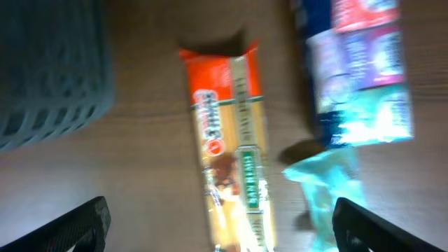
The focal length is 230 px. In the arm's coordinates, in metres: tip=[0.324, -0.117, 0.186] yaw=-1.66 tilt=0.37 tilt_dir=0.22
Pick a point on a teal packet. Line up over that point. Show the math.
Teal packet: pixel (325, 173)
Spot straight below the gripper: (239, 146)
Gap right in the image: about 0.094 m
Gap up in the image: about -0.029 m
Image right, in the arm's axes = (cos(yaw), sin(yaw)) = (cos(-1.66), sin(-1.66)) = (-0.089, -0.996)
Image up, in the arm's axes = (-sin(yaw), cos(yaw)) = (0.996, -0.089)
Move = gap right * image right + gap up * image up = 0.094 * (-0.089, -0.996) + (-0.029) * (0.996, -0.089) = (-0.037, -0.091) m
Target = tip + move = (0.324, -0.117) + (-0.037, -0.091) = (0.287, -0.208) m
Length of the move = sqrt((-0.037)^2 + (-0.091)^2) = 0.098 m
Already lined up (within 0.02 m)? 0.098 >= 0.02, so no
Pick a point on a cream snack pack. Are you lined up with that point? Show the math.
Cream snack pack: pixel (226, 97)
Spot straight below the gripper: (239, 146)
Gap right in the image: about -0.016 m
Gap up in the image: about 0.054 m
Image right, in the arm's axes = (cos(yaw), sin(yaw)) = (cos(-1.66), sin(-1.66)) = (-0.089, -0.996)
Image up, in the arm's axes = (-sin(yaw), cos(yaw)) = (0.996, -0.089)
Move = gap right * image right + gap up * image up = -0.016 * (-0.089, -0.996) + 0.054 * (0.996, -0.089) = (0.055, 0.011) m
Target = tip + move = (0.324, -0.117) + (0.055, 0.011) = (0.379, -0.106) m
Length of the move = sqrt(0.055^2 + 0.011^2) = 0.056 m
Lined up (within 0.02 m)? 0.056 >= 0.02, so no
